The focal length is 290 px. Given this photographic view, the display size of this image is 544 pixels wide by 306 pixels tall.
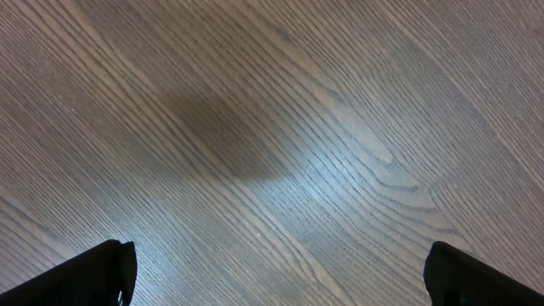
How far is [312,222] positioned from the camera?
0.284 metres

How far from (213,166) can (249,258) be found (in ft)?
0.316

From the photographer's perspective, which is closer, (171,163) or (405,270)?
(171,163)

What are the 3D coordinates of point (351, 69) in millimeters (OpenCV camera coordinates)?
(74, -77, 271)

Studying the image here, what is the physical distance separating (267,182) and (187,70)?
12.5 centimetres

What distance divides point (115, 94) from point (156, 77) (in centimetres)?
3.9

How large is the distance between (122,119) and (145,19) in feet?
0.297

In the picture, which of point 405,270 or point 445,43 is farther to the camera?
point 405,270

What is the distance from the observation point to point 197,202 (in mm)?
275

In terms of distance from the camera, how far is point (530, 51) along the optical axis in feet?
0.920

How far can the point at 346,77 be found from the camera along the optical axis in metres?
0.272

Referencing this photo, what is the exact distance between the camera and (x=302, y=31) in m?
0.265

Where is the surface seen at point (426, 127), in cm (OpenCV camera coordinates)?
(14.9, -2.5, 28.1)

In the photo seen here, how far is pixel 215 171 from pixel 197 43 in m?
0.116

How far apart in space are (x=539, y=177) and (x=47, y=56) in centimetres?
48.1

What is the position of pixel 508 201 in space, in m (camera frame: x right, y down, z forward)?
(0.239, 0.049, 0.294)

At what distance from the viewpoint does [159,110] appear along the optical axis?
26.4 centimetres

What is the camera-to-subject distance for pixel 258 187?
277 mm

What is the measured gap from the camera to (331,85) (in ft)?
0.892

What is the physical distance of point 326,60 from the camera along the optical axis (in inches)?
10.60

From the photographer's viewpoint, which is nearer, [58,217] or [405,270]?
[58,217]
